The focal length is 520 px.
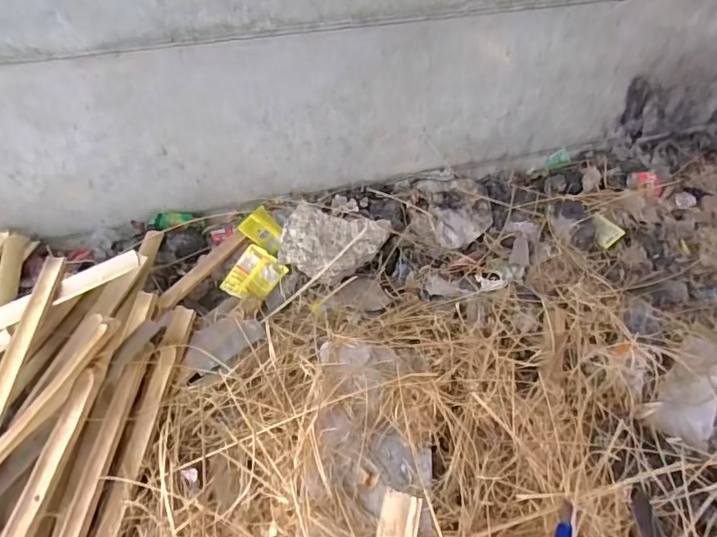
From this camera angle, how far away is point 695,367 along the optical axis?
953mm

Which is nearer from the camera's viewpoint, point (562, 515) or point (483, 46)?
point (562, 515)

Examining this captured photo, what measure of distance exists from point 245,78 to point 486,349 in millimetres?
680

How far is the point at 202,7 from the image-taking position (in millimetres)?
899

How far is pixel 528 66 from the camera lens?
3.868 feet

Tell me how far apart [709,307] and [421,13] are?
85.3 cm

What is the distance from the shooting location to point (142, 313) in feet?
3.158

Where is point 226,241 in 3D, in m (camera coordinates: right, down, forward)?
(-0.293, -0.061, 1.160)

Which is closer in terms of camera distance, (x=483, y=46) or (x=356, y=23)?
(x=356, y=23)

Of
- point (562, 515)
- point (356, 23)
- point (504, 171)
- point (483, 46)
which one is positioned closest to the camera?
point (562, 515)

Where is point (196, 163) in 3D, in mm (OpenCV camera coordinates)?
(-344, -224, 1111)

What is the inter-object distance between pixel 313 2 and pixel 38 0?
443mm

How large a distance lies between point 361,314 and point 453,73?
56.3cm

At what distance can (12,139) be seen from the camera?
0.958 metres

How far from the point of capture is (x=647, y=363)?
977mm

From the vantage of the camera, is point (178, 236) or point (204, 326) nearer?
point (204, 326)

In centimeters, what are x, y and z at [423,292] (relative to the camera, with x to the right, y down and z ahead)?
(14.1, 5.2, 112.9)

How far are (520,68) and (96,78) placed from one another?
871 mm

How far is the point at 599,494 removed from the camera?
0.753 meters

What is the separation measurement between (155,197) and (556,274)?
2.927 ft

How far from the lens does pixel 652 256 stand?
124.3cm

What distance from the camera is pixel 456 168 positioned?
1.336 meters

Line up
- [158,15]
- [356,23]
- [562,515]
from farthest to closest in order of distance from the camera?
1. [356,23]
2. [158,15]
3. [562,515]
